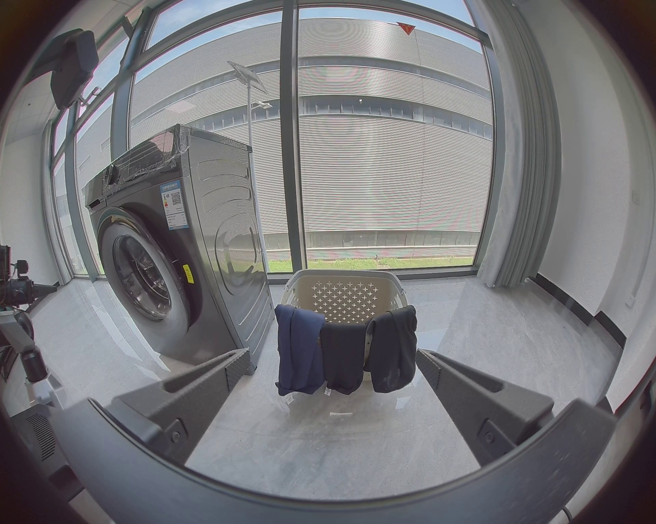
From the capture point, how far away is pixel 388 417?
44.7 centimetres

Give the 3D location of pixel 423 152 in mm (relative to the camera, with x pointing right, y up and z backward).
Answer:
(603, 700, -939)

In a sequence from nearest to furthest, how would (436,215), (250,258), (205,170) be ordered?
(205,170) < (250,258) < (436,215)

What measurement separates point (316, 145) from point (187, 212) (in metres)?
0.874

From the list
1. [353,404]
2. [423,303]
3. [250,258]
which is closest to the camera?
[353,404]

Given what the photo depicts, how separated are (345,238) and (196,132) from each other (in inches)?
39.54

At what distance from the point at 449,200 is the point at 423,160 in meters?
0.346

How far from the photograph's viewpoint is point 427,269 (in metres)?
1.270

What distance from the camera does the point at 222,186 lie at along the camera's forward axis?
44.4cm

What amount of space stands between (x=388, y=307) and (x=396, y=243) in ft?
2.284

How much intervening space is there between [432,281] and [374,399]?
964mm

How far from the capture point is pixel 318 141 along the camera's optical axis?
924 mm

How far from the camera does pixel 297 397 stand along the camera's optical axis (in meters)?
0.531

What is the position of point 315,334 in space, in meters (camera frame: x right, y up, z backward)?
(-0.033, -0.177, -0.415)

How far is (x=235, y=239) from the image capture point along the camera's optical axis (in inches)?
20.91

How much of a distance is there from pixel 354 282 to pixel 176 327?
0.636 meters

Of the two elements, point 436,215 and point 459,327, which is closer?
point 459,327

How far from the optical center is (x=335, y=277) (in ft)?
2.184

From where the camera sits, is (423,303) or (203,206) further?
(423,303)

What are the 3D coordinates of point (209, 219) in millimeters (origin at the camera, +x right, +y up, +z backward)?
(-304, 109, -396)

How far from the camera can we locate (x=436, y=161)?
0.961 meters

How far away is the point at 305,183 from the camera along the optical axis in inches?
40.58

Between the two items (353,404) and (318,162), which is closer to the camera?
(353,404)
